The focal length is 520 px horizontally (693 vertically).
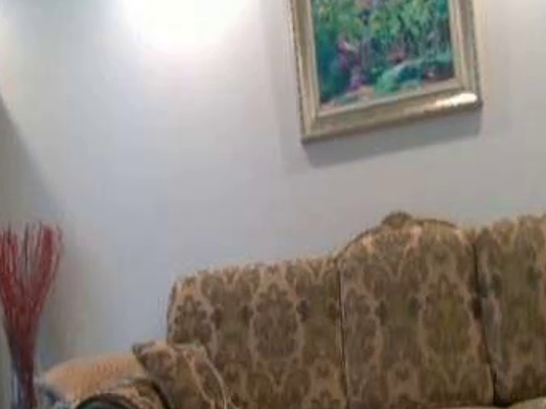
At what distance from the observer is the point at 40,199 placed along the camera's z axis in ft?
8.705

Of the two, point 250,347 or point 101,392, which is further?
point 250,347

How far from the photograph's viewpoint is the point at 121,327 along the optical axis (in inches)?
98.26

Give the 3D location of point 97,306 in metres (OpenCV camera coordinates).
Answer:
(-0.886, 0.382, 2.533)

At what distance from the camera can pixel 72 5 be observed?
2.730m

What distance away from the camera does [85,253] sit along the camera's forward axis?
2.576m

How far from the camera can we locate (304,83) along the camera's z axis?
2445 mm

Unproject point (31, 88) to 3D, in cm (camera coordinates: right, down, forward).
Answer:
(-128.4, -45.9, 272.7)

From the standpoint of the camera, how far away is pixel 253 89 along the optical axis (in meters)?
2.509

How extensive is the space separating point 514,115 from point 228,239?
131.9 centimetres

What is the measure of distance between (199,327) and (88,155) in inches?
39.75

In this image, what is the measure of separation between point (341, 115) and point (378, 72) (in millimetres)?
213

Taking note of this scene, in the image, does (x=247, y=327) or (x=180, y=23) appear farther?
(x=180, y=23)

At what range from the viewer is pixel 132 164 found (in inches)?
101.70

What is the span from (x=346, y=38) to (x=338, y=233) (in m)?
0.662

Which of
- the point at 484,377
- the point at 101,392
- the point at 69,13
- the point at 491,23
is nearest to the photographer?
the point at 101,392

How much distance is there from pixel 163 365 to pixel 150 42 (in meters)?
1.391

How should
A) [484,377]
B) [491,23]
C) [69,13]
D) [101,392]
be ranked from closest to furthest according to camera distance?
[101,392], [484,377], [491,23], [69,13]

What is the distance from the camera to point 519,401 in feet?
5.860

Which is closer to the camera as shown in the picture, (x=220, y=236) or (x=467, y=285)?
(x=467, y=285)

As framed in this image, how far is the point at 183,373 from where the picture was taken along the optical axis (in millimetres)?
1711

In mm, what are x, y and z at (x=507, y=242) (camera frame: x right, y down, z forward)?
(868, 110, 1964)

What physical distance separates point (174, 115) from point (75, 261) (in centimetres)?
75.2
